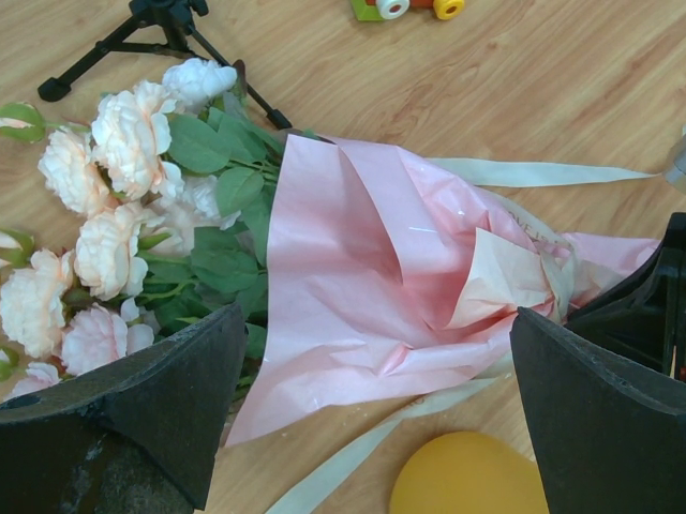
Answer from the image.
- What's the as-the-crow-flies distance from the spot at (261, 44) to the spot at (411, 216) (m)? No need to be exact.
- 0.22 meters
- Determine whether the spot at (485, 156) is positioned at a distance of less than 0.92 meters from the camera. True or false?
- True
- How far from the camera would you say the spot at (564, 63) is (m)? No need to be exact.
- 0.45 meters
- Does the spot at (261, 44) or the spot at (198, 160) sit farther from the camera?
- The spot at (261, 44)
